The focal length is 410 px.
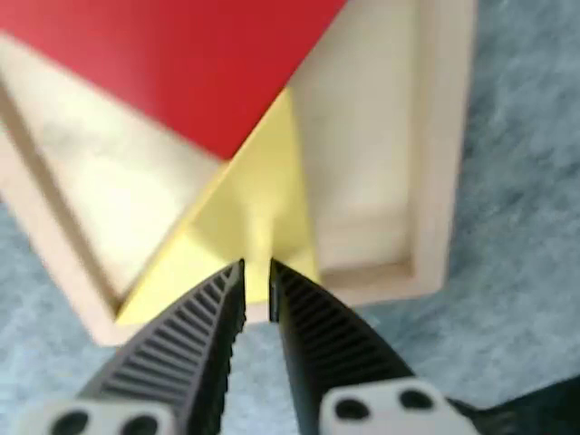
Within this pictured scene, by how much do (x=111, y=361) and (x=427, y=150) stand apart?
0.098 metres

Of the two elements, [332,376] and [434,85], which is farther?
[434,85]

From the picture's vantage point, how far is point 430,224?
0.442ft

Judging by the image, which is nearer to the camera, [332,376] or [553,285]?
[332,376]

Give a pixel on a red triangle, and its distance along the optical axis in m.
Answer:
(191, 63), 0.101 m

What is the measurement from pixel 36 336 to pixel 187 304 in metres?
0.086

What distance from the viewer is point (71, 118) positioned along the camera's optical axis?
11.0cm

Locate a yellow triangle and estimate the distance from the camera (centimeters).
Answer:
(258, 208), 12.7 centimeters

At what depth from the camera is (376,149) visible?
12.1cm

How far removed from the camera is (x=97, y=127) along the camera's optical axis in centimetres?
11.2

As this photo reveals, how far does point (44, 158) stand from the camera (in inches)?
4.53

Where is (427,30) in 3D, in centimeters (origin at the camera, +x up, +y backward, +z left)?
(4.6, -10.1, -3.4)

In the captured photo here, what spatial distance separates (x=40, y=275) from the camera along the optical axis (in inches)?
5.40

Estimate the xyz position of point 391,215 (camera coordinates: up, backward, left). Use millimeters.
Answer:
(1, -134, -33)

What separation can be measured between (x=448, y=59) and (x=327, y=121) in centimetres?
3.4

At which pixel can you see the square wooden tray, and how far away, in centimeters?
(444, 136), 11.7 centimeters

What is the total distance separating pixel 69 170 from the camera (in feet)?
0.386

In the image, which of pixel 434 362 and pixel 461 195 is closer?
pixel 461 195

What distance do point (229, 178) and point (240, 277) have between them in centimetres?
2.9

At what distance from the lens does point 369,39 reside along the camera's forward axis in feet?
0.338
